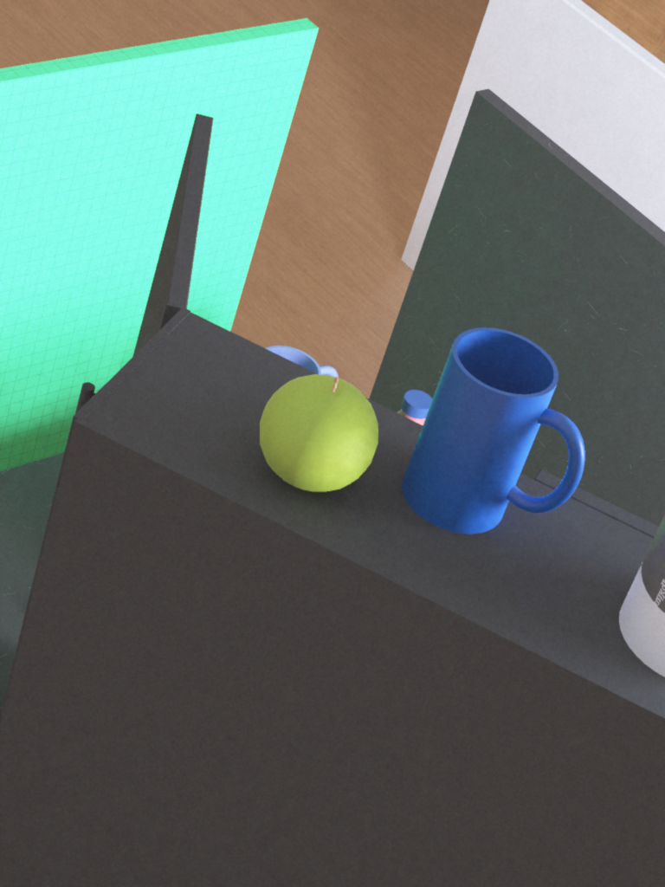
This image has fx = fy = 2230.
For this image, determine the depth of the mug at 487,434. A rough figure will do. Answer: 4 ft
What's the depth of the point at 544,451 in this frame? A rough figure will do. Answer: 8 ft
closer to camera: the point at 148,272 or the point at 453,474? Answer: The point at 453,474
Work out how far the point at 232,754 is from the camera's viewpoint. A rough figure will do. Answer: 5 ft
